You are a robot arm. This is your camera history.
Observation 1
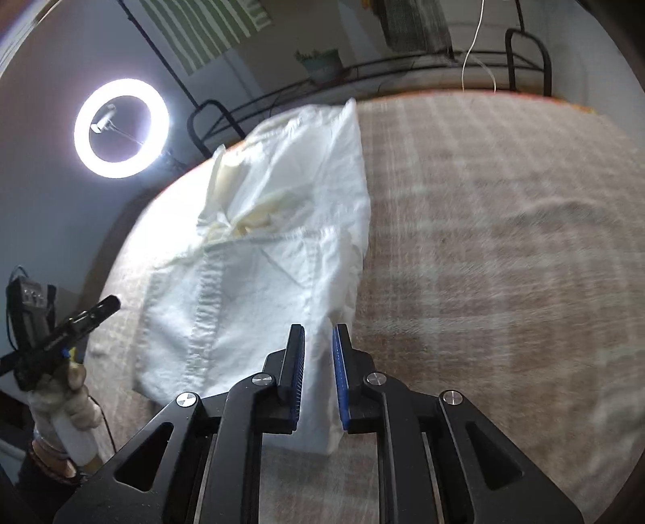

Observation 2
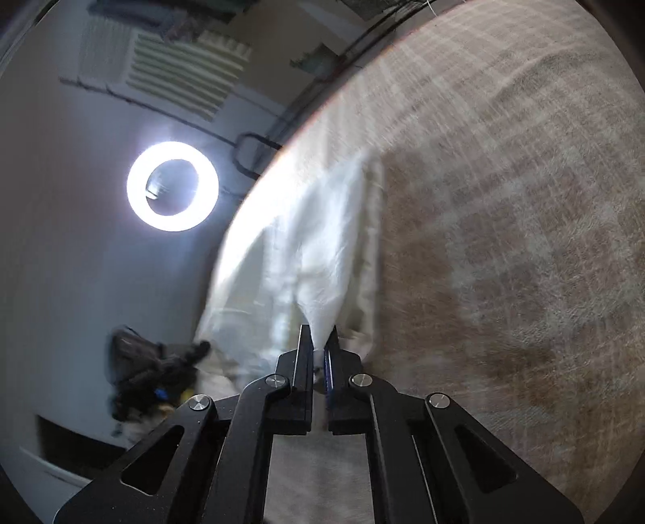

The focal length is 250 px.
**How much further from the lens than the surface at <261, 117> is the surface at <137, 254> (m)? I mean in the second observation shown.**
0.714 m

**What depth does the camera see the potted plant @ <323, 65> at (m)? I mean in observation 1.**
0.652 m

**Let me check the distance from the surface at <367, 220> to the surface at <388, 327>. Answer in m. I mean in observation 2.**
0.084 m

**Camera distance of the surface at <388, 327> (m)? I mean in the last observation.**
0.155 m

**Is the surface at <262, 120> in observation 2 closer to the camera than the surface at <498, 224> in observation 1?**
no

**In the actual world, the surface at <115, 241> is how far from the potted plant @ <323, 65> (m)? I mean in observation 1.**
1.963 m

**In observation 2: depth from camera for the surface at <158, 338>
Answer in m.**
2.019 m

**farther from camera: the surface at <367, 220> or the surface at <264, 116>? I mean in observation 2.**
the surface at <264, 116>

